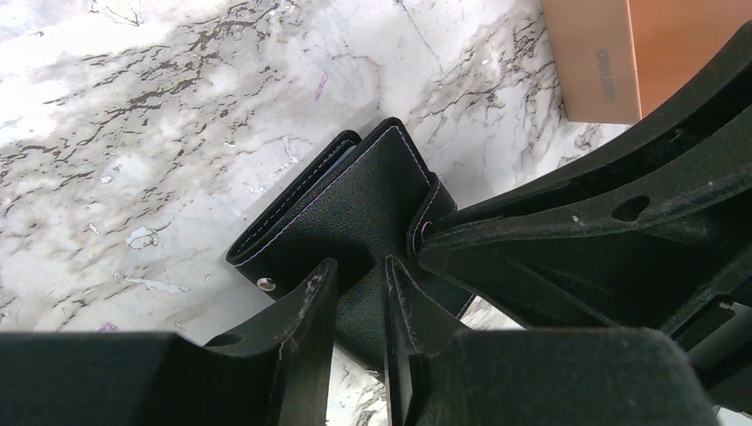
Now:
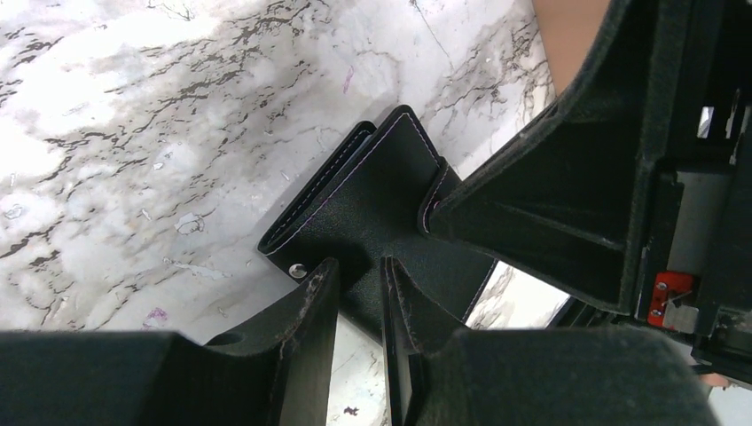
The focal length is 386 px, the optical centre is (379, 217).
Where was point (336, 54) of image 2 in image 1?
[307, 59]
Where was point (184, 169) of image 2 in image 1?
[135, 183]
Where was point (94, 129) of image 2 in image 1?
[33, 142]
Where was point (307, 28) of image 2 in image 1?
[274, 32]
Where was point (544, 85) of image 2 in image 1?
[550, 88]
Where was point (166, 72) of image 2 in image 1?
[113, 81]
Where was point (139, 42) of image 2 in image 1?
[81, 49]
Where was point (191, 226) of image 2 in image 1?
[144, 241]
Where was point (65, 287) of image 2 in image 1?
[5, 302]
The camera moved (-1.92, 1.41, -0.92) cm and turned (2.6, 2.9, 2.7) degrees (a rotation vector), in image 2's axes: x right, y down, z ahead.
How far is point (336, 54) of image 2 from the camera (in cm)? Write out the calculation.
Same point in image 1: (307, 59)
Lens distortion: small
Corrected for the turn = (307, 59) rotated by (-2.6, -2.9, -2.7) degrees = (281, 81)
Shift in x = 281 - 336 = -55 px
Pixels from centre = 281 - 379 = -98 px
Depth = (focal length · move right - pixels from centre · move ahead) / shift = (386 · (-1.92) - (-98) · (-0.92)) / (-55) = (-741.12 - 90.16) / (-55) = -831.28 / (-55) = 15.1 cm
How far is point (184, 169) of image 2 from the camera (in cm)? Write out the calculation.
Same point in image 1: (135, 183)
Lens distortion: small
Corrected for the turn = (135, 183) rotated by (-2.6, -2.9, -2.7) degrees = (106, 212)
Shift in x = 106 - 184 = -78 px
Pixels from centre = 106 - 379 = -273 px
Depth = (focal length · move right - pixels from centre · move ahead) / shift = (386 · (-1.92) - (-273) · (-0.92)) / (-78) = (-741.12 - 251.16) / (-78) = -992.28 / (-78) = 12.7 cm
